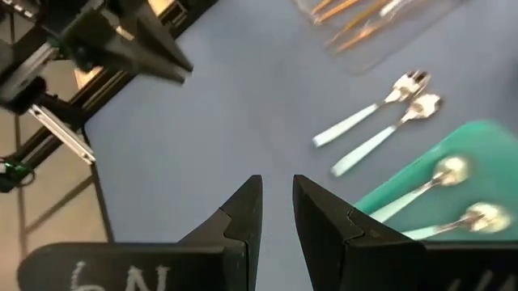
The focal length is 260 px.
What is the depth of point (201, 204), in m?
0.41
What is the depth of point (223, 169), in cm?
40.7
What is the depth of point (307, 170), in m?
0.35
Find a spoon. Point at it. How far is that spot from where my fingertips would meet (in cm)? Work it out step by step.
Where the fingertips would meet: at (282, 188), depth ~ 10.9 cm
Spoon: at (425, 105), depth ~ 31.2 cm
Forward = object depth - fingertip depth = 31.2 - 10.9 = 20.3 cm
Right of the fingertips ~ 19.1 cm
Down from the fingertips ~ -6.4 cm
Distance = sqrt(forward**2 + right**2 + down**2) = sqrt(20.3**2 + 19.1**2 + (-6.4)**2) = 28.6 cm
